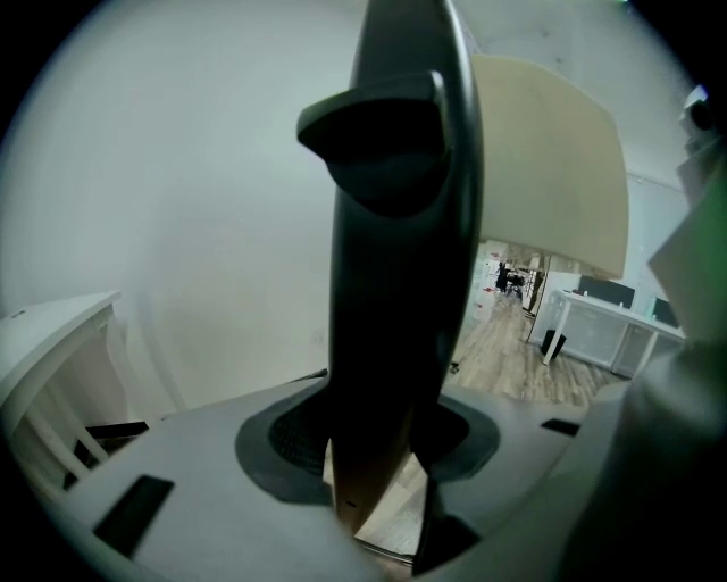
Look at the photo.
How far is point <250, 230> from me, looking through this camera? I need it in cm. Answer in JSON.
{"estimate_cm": 59.1}
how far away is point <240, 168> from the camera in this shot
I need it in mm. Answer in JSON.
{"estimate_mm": 498}
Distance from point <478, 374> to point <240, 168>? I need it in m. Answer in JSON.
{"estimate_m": 2.004}
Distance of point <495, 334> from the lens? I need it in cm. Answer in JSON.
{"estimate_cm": 192.3}
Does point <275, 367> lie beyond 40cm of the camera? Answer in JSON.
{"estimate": true}
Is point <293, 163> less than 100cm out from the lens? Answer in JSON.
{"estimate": true}
